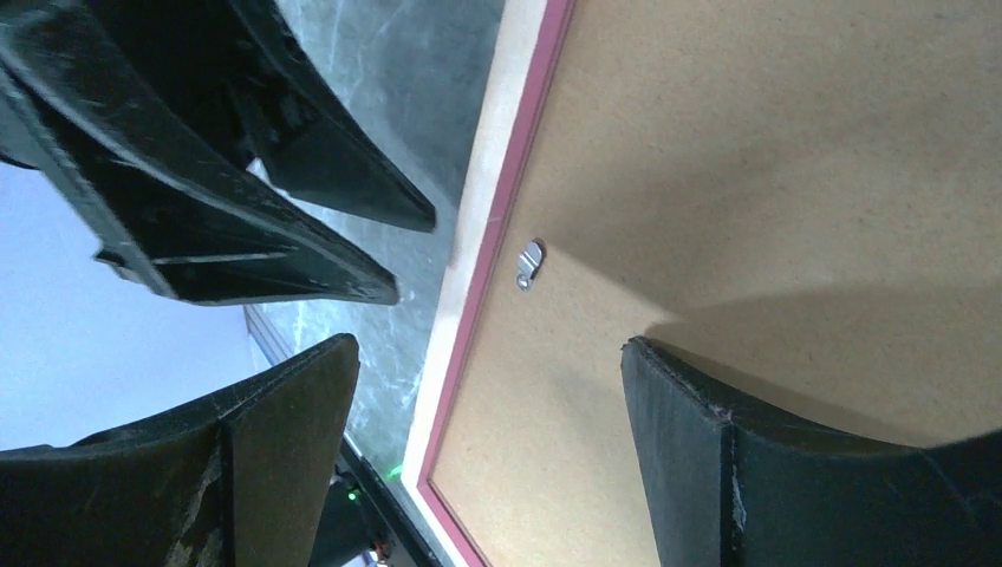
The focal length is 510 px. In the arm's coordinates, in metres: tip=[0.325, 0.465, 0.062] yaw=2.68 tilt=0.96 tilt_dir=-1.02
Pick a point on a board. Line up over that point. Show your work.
Board: at (768, 154)
Spot straight below the gripper: (573, 310)
Gap right in the picture ≈ 0.052 m
Gap up in the picture ≈ 0.057 m
Picture right, in the arm's axes = (cos(yaw), sin(yaw)) = (cos(2.68), sin(2.68)) = (-0.895, 0.445)
Picture up, in the arm's axes = (-sin(yaw), cos(yaw)) = (-0.445, -0.895)
Move = gap right × picture right + gap up × picture up = 0.052 × (-0.895, 0.445) + 0.057 × (-0.445, -0.895) = (-0.072, -0.028) m
Target = tip + move = (0.325, 0.465) + (-0.072, -0.028) = (0.253, 0.437) m
Distance to move = √((-0.072)² + (-0.028)²) = 0.077 m
Already lined up (within 0.02 m)? 0.077 ≥ 0.02, so no
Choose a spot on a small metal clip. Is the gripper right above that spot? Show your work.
Small metal clip: at (529, 262)
Spot straight below the gripper: (573, 310)
Gap right in the picture ≈ -0.019 m
Gap up in the picture ≈ 0.012 m
Picture right, in the arm's axes = (cos(yaw), sin(yaw)) = (cos(2.68), sin(2.68)) = (-0.895, 0.445)
Picture up, in the arm's axes = (-sin(yaw), cos(yaw)) = (-0.445, -0.895)
Move = gap right × picture right + gap up × picture up = -0.019 × (-0.895, 0.445) + 0.012 × (-0.445, -0.895) = (0.012, -0.019) m
Target = tip + move = (0.325, 0.465) + (0.012, -0.019) = (0.337, 0.446) m
Distance to move = √(0.012² + (-0.019)²) = 0.022 m
Lined up (within 0.02 m)? 0.022 ≥ 0.02, so no
